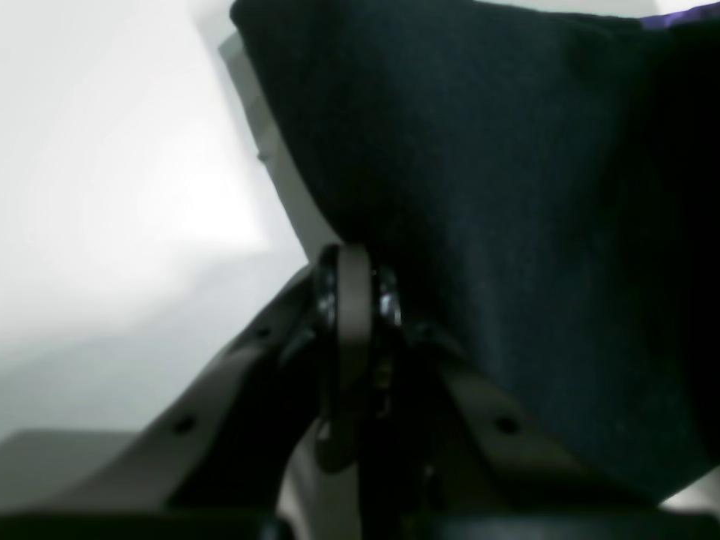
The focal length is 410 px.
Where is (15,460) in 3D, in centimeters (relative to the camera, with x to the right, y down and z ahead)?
(-7.9, 4.4, 8.9)

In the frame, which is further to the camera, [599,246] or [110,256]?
[599,246]

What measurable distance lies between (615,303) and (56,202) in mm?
181

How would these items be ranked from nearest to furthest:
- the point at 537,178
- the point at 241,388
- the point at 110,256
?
the point at 241,388 → the point at 110,256 → the point at 537,178

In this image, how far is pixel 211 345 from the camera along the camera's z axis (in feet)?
0.34

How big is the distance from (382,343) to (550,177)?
0.09m

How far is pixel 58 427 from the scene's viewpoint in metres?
0.09

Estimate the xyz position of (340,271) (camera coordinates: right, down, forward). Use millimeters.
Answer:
(-5, 0, 94)

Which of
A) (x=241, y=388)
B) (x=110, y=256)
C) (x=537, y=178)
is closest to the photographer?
(x=241, y=388)

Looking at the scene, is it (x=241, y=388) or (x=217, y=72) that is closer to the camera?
(x=241, y=388)

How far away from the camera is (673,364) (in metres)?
0.16

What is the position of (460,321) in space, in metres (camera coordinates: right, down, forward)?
(0.028, 0.014, 0.114)

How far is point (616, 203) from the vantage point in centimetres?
15.8

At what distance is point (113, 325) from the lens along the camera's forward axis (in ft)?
0.32

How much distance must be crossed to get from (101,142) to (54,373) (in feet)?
0.18

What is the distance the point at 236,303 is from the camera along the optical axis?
106 mm

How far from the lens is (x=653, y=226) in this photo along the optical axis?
0.16 meters

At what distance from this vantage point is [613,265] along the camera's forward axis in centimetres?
15.6

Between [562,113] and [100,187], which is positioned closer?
[100,187]

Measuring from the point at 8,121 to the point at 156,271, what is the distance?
49mm

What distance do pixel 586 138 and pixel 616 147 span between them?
0.02 meters

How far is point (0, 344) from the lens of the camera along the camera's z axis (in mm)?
89

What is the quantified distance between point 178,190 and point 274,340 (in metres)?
0.05
